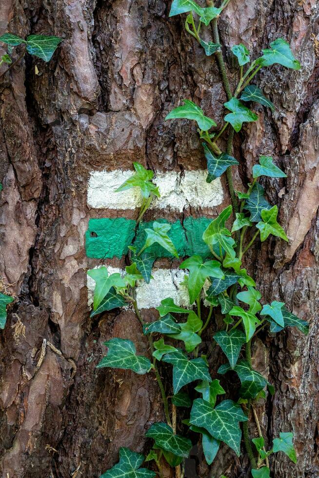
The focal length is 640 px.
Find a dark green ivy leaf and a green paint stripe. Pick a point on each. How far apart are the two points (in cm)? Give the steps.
Dark green ivy leaf: at (124, 357), depth ≈ 45.2 cm
Green paint stripe: at (124, 234), depth ≈ 47.4 cm
Difference in the image plane ≈ 8.6 cm
Depth difference = 47.4 - 45.2 = 2.2 cm
Total distance = √(difference in the image plane² + depth difference²) = √(8.6² + 2.2²) = 8.9 cm
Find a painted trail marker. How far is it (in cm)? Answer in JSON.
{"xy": [124, 228], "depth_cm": 47.3}
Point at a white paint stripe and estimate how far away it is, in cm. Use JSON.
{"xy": [166, 184], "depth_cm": 47.6}
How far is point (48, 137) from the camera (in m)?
0.474
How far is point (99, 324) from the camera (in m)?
0.477
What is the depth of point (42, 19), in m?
0.467
